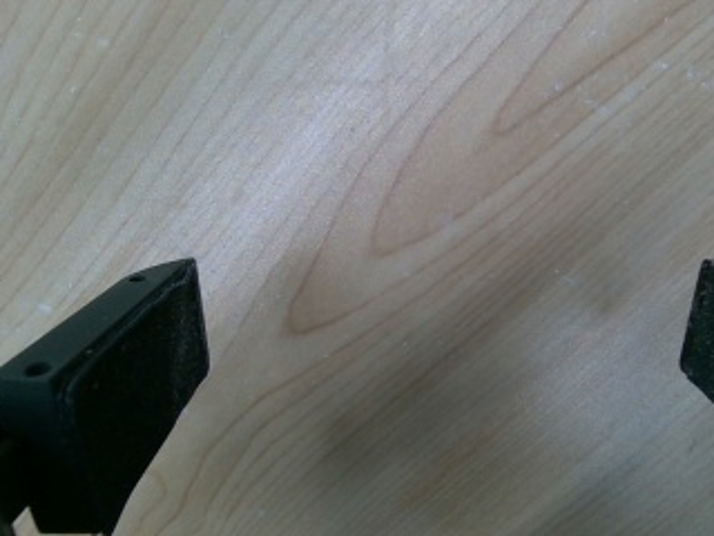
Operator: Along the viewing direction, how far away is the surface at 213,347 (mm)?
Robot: Approx. 133 millimeters.
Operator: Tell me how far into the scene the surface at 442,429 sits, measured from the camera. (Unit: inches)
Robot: Approx. 4.9 inches.
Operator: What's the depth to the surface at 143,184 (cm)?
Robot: Approx. 12.9 centimeters.
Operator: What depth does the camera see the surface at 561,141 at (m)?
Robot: Approx. 0.110 meters.
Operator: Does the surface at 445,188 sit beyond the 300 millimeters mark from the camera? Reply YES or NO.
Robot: NO.
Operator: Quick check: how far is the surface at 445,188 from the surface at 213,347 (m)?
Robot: Approx. 0.074 meters.
